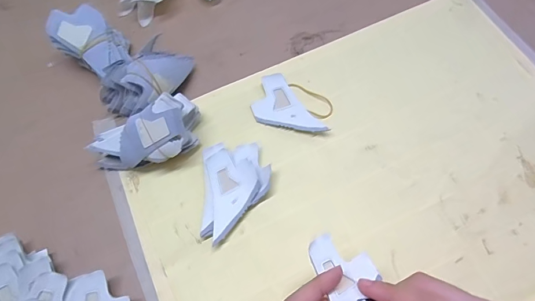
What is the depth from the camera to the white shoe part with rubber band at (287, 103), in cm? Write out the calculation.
Edges: (265, 75), (315, 132)
True span across the view: about 7.9 cm
Span in pixels = sqrt((315 - 265)^2 + (132 - 75)^2) = 76 px
Focal length: about 370 px
Depth = focal length * true span / span in pixels = 370 * 7.9 / 76 = 38.5 cm
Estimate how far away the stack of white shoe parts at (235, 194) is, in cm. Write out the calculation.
Edges: (221, 143), (217, 244)
True span across the view: about 9.6 cm
Span in pixels = sqrt((221 - 217)^2 + (244 - 143)^2) = 101 px
Depth = focal length * true span / span in pixels = 370 * 9.6 / 101 = 35.2 cm
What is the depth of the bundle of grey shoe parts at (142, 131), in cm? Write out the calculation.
Edges: (102, 168), (197, 106)
True span across the view: about 11.0 cm
Span in pixels = sqrt((197 - 102)^2 + (168 - 106)^2) = 113 px
Depth = focal length * true span / span in pixels = 370 * 11.0 / 113 = 36.0 cm
